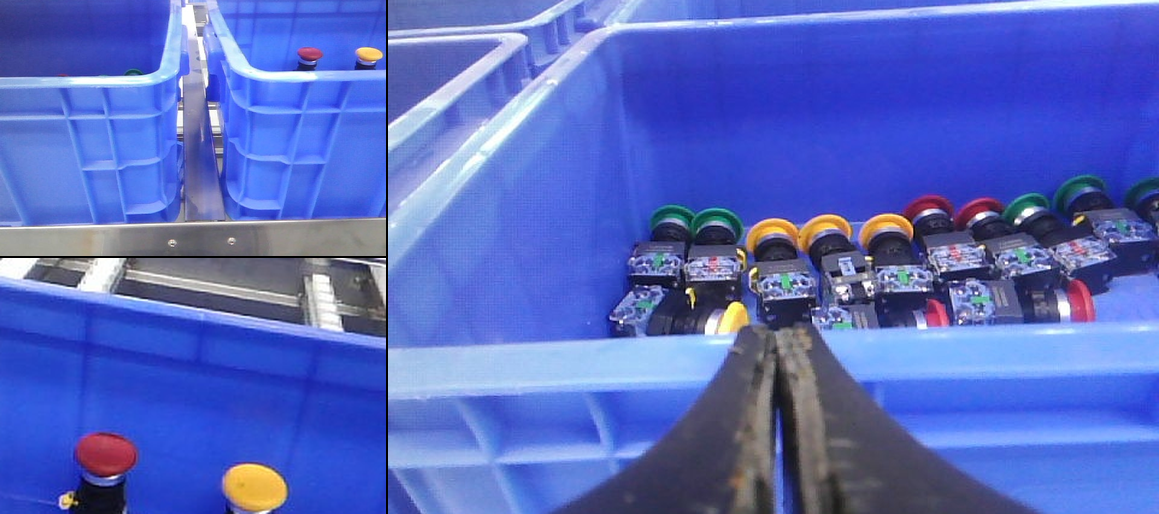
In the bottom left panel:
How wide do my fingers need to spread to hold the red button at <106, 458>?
About 37 millimetres across.

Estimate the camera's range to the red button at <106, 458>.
Roughly 433 millimetres.

